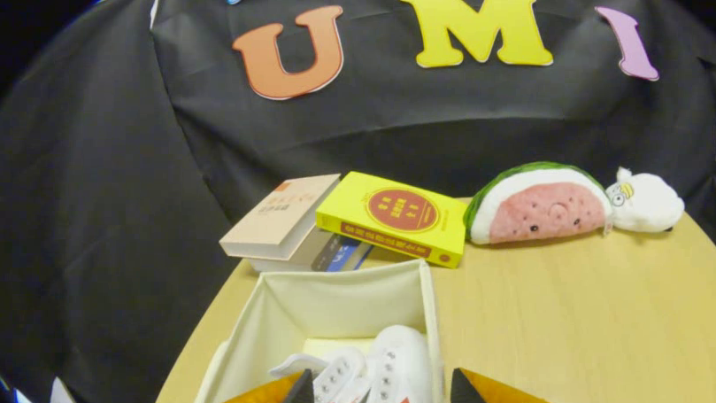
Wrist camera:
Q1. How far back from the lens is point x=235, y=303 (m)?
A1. 0.511 m

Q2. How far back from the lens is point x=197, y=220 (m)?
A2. 0.874 m

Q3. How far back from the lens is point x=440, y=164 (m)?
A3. 0.738 m

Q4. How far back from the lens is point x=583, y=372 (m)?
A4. 0.201 m

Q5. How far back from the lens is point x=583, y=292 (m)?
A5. 0.319 m

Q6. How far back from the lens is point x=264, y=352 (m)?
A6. 0.265 m

